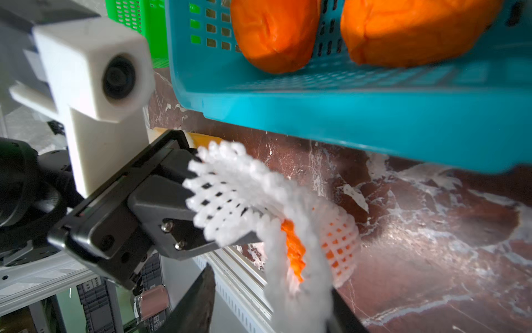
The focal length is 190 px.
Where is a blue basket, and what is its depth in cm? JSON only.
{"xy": [449, 112], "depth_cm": 4.5}
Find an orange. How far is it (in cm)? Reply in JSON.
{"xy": [274, 25], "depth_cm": 13.0}
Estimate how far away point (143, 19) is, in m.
0.233
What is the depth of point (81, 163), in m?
0.098
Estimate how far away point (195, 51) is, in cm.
16.5
